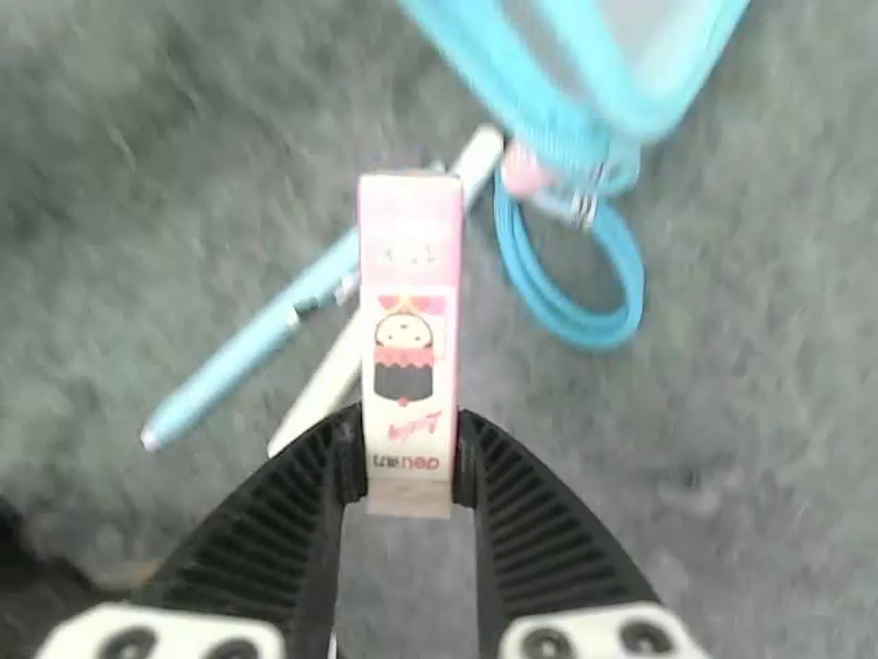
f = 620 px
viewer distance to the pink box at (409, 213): 4in
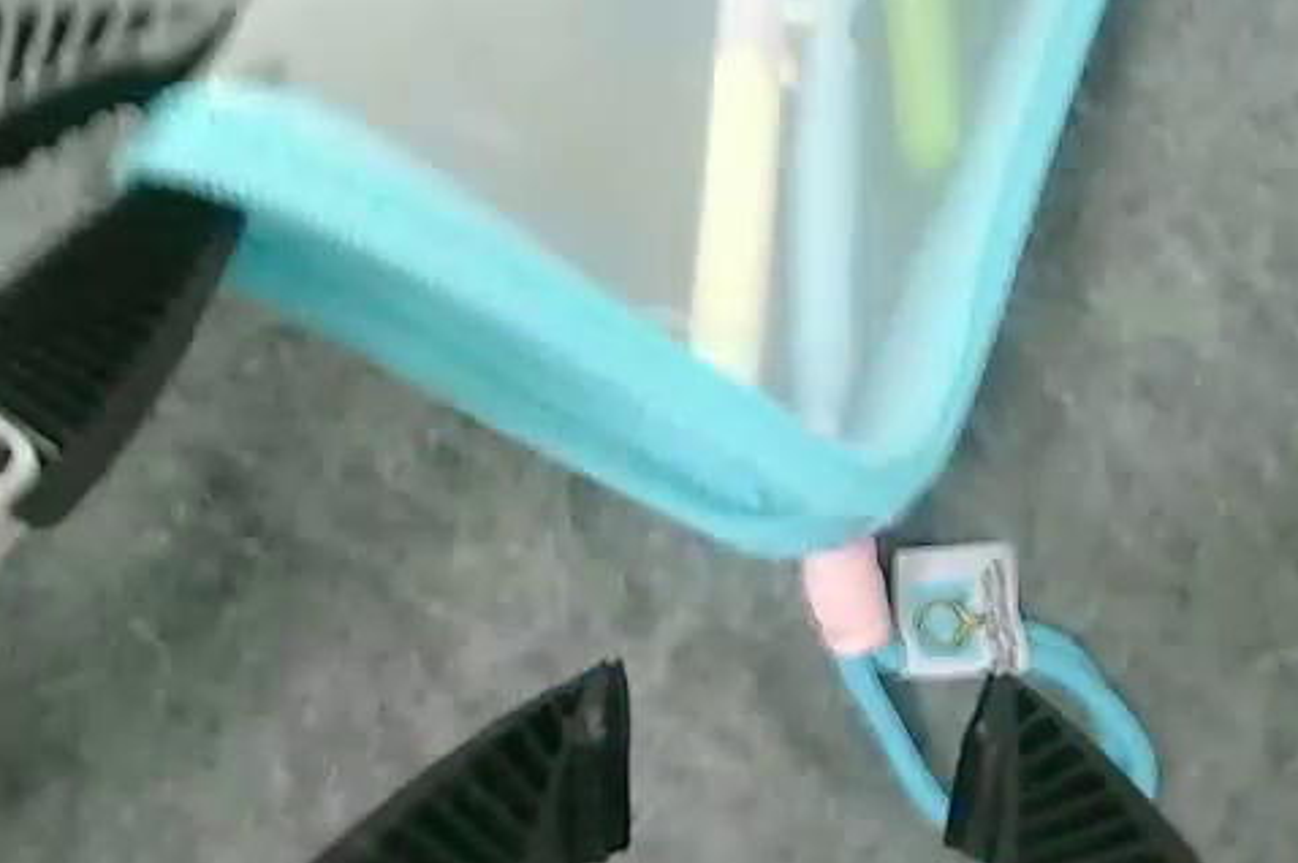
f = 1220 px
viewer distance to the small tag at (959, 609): 11in
